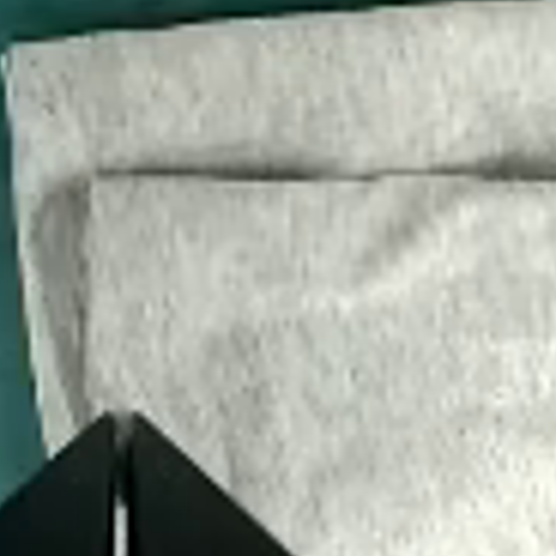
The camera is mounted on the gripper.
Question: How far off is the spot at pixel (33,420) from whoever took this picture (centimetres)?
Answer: ~27.1 cm

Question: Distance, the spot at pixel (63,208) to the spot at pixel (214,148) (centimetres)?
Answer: ~2.7 cm

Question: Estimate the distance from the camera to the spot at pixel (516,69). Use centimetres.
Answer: ~25.4 cm

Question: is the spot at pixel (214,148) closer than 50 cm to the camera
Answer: yes

